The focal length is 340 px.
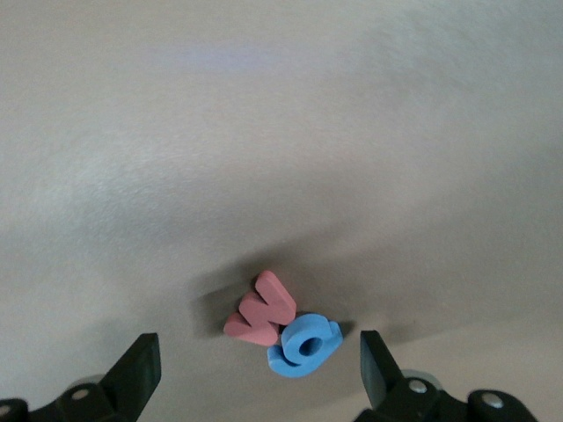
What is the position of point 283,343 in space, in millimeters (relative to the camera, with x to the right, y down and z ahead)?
(0, 59, 153)

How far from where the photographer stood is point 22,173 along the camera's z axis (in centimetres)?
15.8

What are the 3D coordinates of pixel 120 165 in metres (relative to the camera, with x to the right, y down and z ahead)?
(-0.073, -0.021, 0.152)

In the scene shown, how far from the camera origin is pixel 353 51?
131mm

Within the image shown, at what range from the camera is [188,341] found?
17.2 centimetres

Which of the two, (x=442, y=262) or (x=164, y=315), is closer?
(x=442, y=262)

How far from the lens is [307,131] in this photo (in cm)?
14.0

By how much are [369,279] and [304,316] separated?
0.034m

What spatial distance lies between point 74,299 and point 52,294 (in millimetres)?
12

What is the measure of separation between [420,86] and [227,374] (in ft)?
0.530

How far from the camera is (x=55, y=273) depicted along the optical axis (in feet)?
0.556

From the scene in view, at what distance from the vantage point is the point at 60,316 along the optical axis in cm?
17.6

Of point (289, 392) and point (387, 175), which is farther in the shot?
point (289, 392)

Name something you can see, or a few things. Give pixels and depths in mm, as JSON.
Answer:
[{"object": "blue lowercase letter", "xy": [303, 347], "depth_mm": 160}]

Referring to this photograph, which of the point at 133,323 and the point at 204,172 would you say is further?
the point at 133,323

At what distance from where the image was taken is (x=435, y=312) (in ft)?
0.507

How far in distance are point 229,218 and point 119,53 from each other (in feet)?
0.271

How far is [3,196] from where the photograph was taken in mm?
162
